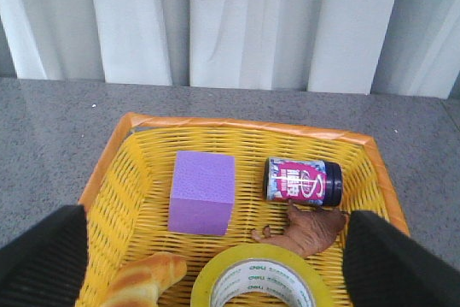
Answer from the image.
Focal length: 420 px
- Does the purple block measure less than 10 cm from side to side?
- Yes.
- How far is the tape from where the picture was taken? Give it in centimetres. Answer in a sentence.
- The tape has a depth from the camera of 36.0 cm.
- The small jar: how long? Give it in centimetres. Answer in a sentence.
- The estimated length of the small jar is 8.1 cm.
- How wide does the hand have to open to take the small jar? Give it in centimetres. Answer in a sentence.
- To fit around the small jar, the fingers should spread 4.3 cm.
- What is the maximum extent of the purple block? Give it in centimetres. Answer in a sentence.
- The actual length of the purple block is close to 8.2 cm.
